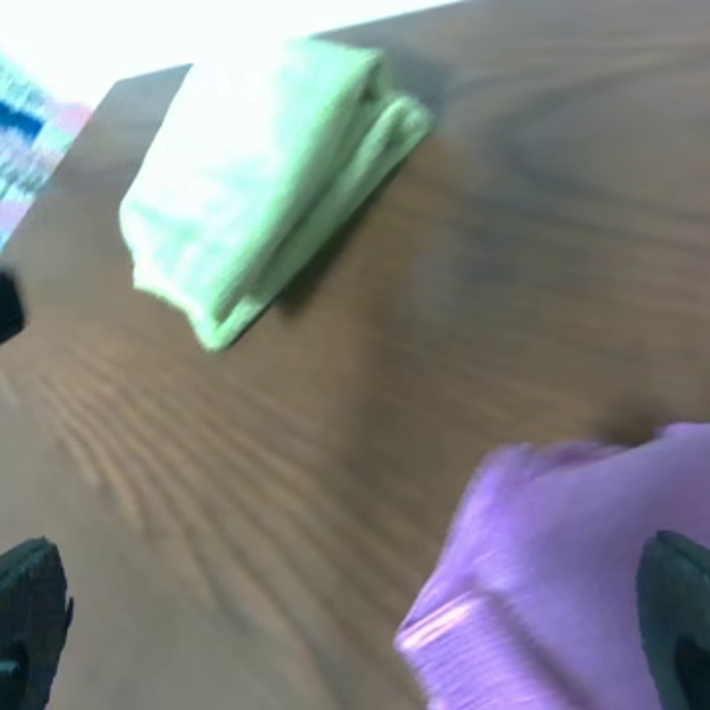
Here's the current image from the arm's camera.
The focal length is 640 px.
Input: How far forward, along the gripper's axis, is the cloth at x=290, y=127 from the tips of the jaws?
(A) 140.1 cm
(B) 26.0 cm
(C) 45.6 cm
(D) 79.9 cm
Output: (B) 26.0 cm
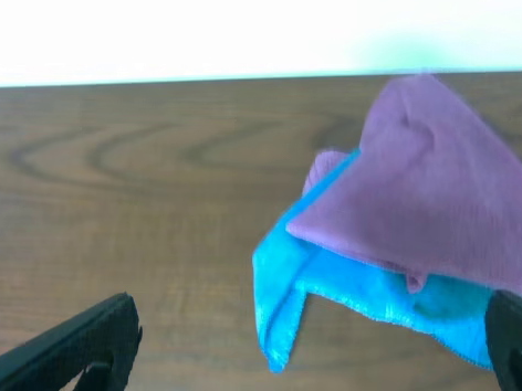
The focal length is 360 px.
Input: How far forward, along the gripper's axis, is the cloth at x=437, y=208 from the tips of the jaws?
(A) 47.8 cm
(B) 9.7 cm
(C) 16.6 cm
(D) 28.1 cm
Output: (C) 16.6 cm
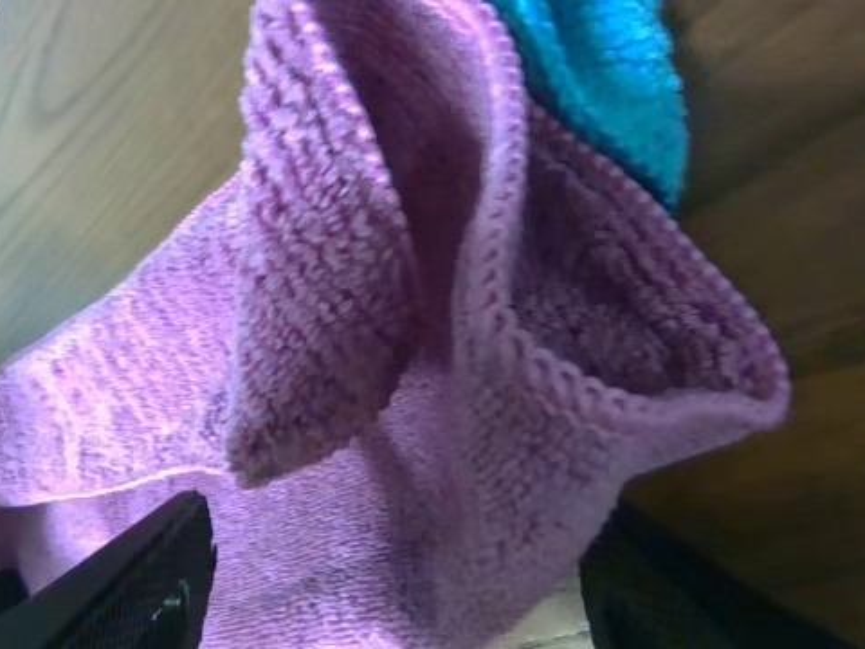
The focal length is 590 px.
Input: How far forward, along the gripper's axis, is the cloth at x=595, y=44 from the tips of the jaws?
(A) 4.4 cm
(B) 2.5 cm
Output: (B) 2.5 cm
